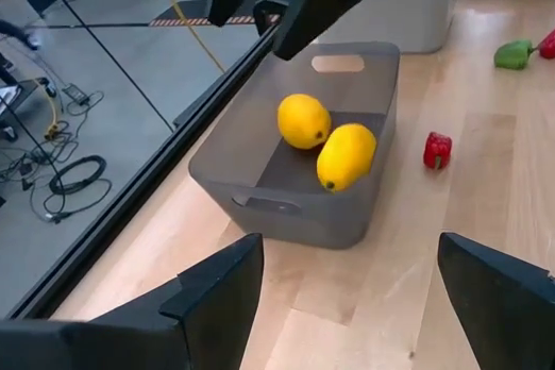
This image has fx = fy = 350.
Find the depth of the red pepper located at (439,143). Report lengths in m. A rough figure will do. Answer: 0.31
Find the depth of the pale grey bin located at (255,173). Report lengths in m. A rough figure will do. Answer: 0.35
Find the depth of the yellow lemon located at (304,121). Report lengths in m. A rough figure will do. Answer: 0.34
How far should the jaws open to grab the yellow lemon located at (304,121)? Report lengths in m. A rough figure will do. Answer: 0.05
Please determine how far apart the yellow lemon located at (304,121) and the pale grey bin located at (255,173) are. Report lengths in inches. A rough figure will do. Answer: 3
